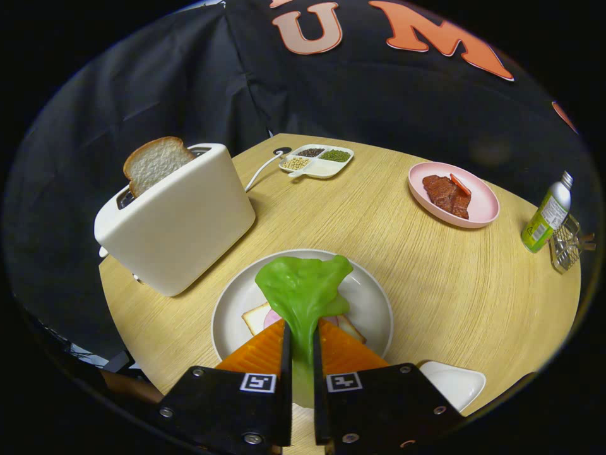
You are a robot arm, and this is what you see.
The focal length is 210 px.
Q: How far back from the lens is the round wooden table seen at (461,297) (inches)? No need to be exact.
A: 8in.
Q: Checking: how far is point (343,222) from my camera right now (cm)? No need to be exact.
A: 33cm from the camera.
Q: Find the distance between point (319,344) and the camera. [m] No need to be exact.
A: Its depth is about 0.10m.
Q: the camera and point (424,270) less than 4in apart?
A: No
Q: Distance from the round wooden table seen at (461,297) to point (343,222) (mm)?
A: 224mm or so.
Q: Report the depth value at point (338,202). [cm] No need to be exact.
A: The depth is 37cm.
